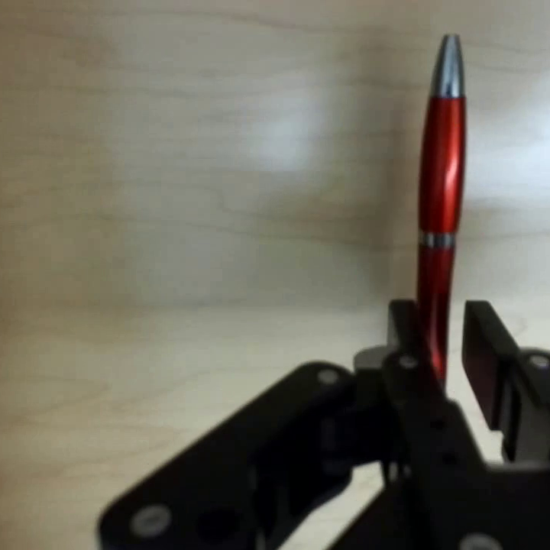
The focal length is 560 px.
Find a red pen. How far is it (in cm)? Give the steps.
Position in the image: (442, 147)
Opposite edges: (418, 209), (460, 211)
Size in the image = sqrt((460 - 418)^2 + (211 - 209)^2) = 42 px
Actual size: about 1.1 cm
Depth = focal length * actual size / size in the image = 560 * 1.1 / 42 = 14.7 cm
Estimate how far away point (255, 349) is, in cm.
20.4
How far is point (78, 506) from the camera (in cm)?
23.0
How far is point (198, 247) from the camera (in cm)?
18.8
